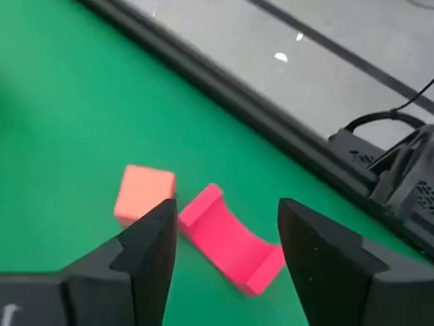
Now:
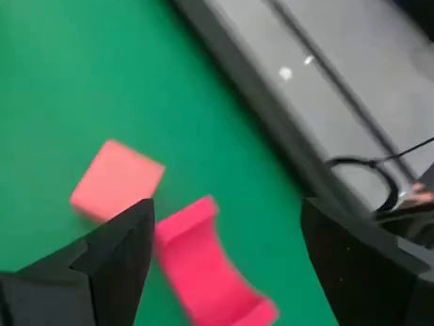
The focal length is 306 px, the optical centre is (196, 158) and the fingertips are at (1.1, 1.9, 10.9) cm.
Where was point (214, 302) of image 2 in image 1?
[237, 258]
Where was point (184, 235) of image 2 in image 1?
[201, 216]
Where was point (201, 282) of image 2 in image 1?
[226, 247]
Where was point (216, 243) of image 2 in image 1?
[229, 216]
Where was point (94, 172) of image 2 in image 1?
[125, 190]
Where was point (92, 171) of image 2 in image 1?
[123, 190]
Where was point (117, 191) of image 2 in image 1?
[144, 199]
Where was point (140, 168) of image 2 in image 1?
[157, 178]
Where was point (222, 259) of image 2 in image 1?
[237, 227]
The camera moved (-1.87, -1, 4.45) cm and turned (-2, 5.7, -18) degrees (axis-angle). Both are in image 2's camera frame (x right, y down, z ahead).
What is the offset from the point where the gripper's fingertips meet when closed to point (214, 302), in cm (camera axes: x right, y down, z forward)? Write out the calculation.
Same point in image 1: (237, 258)
Lens distortion: small
Without the rotation = (237, 258) rotated by (2, -5.7, 18) degrees = (176, 249)
Shift in y = 249 - 302 = -53 px
Pixels from centre = 249 - 158 = 91 px
Depth = (focal length * move down - pixels from centre * move ahead) / shift = (306 * (-1) - 91 * 4.45) / (-53) = (-306 - 404.95) / (-53) = -710.95 / (-53) = 13.4 cm
Right of the camera = (x - centre x) * depth / focal length = (214 - 196) * 13.4 / 306 = 0.8 cm
Down from the camera = (y - centre y) * depth / focal length = (302 - 158) * 13.4 / 306 = 6.3 cm
Offset = (right, down, depth) - fingertips = (0.8, 6.3, 13.4) - (1.1, 1.9, 10.9) = (-0.3, 4.4, 2.5) cm
Is that point where the fingertips would close? no
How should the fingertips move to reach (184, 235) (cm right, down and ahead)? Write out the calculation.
Same point in image 1: (201, 216)
Lens distortion: small
Without the rotation = (201, 216) rotated by (2, -5.7, 18) degrees = (155, 199)
Shift in y = 199 - 235 = -36 px
Pixels from centre = 199 - 158 = 41 px
Depth = (focal length * move down - pixels from centre * move ahead) / shift = (306 * (-1) - 41 * 4.45) / (-36) = (-306 - 182.45) / (-36) = -488.45 / (-36) = 13.6 cm
Right of the camera = (x - centre x) * depth / focal length = (184 - 196) * 13.6 / 306 = -0.5 cm
Down from the camera = (y - centre y) * depth / focal length = (235 - 158) * 13.6 / 306 = 3.4 cm
Offset = (right, down, depth) - fingertips = (-0.5, 3.4, 13.6) - (1.1, 1.9, 10.9) = (-1.6, 1.5, 2.7) cm
Is that point where the fingertips would close? no
